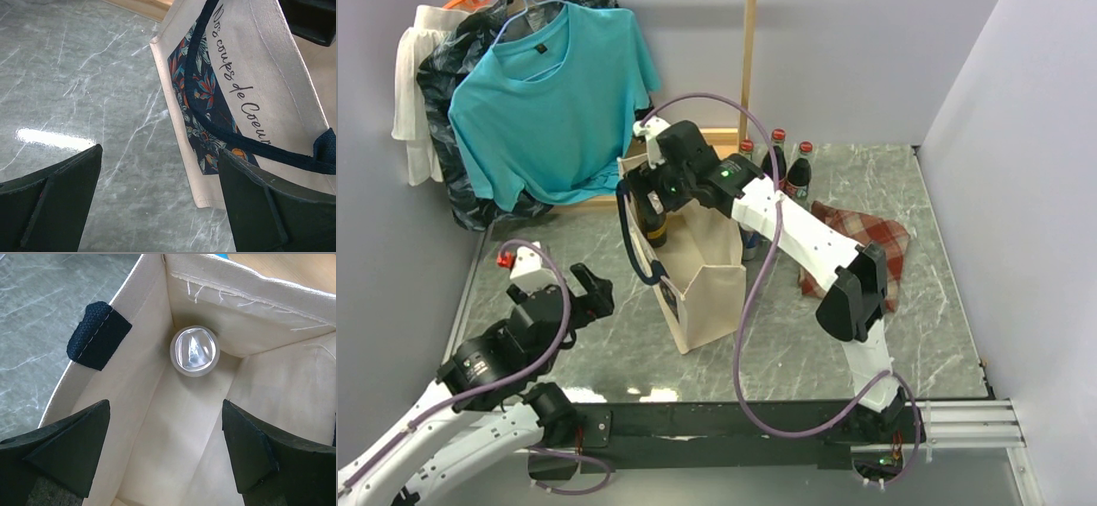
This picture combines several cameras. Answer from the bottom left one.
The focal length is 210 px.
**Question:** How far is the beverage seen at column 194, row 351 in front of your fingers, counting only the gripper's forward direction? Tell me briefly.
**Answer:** 8.4 centimetres more.

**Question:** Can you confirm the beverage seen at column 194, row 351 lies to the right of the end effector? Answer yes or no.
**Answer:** Yes

